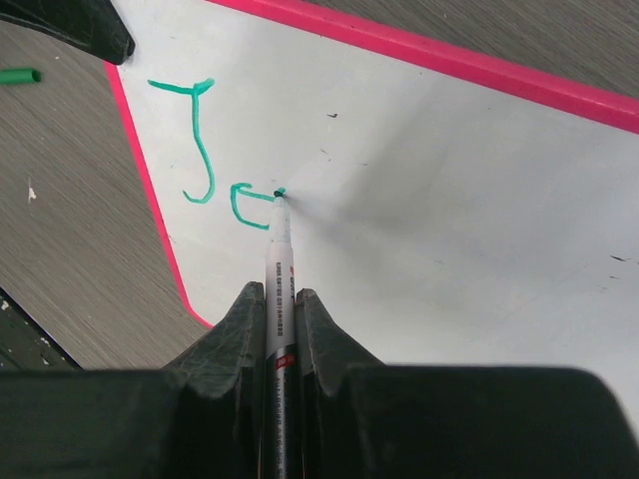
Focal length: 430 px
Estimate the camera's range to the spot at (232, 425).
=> Somewhere near 6.4 cm.
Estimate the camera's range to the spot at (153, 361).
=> Somewhere near 38.9 cm.
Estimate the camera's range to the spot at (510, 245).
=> Somewhere near 16.0 cm.
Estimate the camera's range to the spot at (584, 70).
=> Somewhere near 31.3 cm.
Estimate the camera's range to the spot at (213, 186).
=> Somewhere near 20.0 cm.
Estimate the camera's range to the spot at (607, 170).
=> Somewhere near 12.3 cm.
